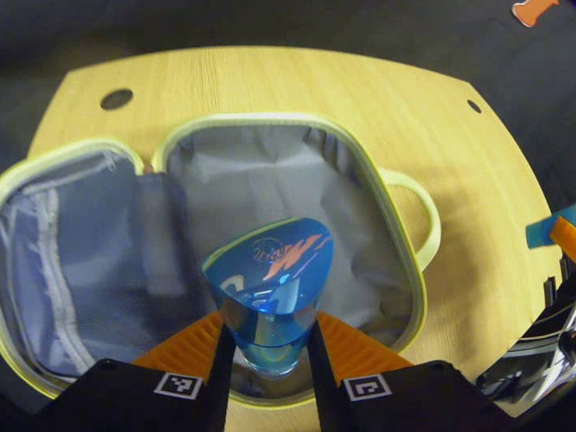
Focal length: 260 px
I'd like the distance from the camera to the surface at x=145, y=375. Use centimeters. about 6.4 centimeters
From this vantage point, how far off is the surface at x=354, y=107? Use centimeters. about 40.1 centimeters
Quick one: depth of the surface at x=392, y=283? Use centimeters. about 24.9 centimeters
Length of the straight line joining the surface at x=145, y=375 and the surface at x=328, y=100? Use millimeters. about 452 millimeters
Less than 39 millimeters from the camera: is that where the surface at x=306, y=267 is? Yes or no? no
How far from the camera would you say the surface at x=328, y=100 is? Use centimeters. about 39.3 centimeters
